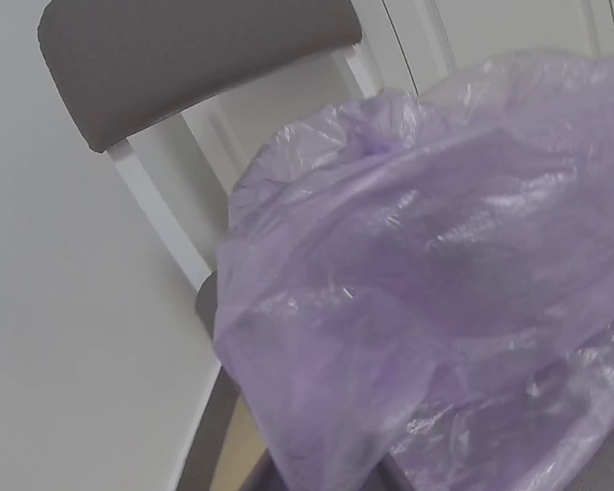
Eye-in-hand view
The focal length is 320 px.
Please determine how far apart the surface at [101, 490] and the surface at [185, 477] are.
Around 18.1 centimeters

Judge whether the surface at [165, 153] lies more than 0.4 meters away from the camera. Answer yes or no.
Yes

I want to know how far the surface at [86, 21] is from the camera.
Around 24.1 centimeters

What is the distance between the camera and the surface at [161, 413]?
Around 55.2 centimeters

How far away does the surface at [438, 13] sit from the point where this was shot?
Around 40.5 centimeters

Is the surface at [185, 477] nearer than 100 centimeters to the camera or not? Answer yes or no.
Yes

